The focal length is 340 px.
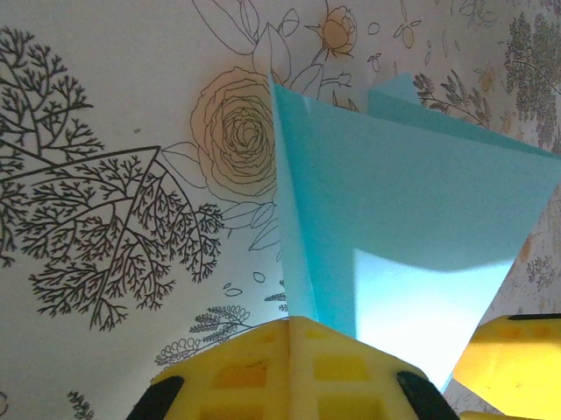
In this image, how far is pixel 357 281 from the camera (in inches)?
4.97

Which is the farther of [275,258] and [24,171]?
[275,258]

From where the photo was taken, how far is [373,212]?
120mm

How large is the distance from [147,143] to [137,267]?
3.2cm

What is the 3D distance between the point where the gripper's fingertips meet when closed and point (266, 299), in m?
0.025

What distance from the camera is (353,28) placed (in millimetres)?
131

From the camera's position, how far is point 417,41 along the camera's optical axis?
159 mm

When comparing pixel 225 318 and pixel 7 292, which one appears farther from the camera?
pixel 225 318

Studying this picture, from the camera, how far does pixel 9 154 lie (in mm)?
70

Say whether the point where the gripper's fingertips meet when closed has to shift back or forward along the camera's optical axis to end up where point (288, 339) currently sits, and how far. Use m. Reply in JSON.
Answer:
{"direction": "back", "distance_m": 0.017}

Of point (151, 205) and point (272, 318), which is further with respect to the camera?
point (272, 318)

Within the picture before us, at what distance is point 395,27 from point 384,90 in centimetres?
2.9

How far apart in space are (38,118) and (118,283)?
42 mm

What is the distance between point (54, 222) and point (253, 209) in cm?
5.4

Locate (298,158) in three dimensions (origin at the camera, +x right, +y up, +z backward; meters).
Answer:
(0.005, 0.018, -0.116)

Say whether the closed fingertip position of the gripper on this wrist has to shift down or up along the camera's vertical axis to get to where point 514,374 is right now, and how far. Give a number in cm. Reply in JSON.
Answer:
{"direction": "down", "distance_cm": 3.6}

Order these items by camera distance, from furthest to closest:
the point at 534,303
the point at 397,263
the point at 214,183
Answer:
1. the point at 534,303
2. the point at 397,263
3. the point at 214,183

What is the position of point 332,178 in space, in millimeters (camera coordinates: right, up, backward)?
(17, 11, -118)

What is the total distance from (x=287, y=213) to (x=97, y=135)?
0.201 feet

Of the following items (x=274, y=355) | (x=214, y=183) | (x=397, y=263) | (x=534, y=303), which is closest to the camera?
(x=274, y=355)

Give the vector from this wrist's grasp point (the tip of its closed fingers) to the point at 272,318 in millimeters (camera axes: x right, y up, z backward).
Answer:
(-6, -4, -26)

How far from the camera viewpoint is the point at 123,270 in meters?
0.087

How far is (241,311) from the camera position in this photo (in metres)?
0.111

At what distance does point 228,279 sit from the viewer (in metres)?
0.107

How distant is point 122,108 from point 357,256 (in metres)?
0.088

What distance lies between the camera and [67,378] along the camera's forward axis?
3.18 inches

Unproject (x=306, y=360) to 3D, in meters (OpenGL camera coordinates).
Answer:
(0.005, -0.030, -0.068)
